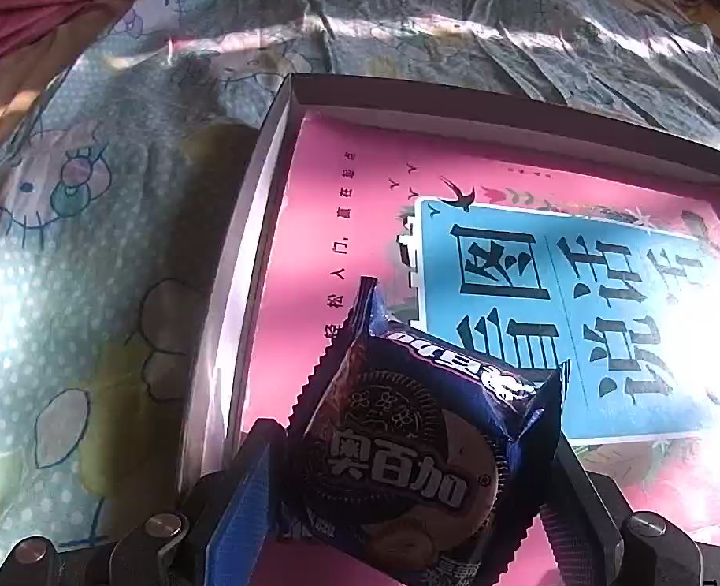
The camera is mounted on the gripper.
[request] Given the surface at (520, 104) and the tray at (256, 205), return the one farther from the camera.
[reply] the surface at (520, 104)
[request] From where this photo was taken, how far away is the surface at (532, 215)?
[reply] 8.5 inches
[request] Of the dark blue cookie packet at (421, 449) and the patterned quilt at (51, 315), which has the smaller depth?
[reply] the dark blue cookie packet
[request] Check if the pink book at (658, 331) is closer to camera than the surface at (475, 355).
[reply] no
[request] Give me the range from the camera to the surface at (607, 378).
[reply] 6.4 inches
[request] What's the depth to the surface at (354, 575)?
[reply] 4.6 inches
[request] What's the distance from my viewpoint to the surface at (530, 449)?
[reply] 3.7 inches
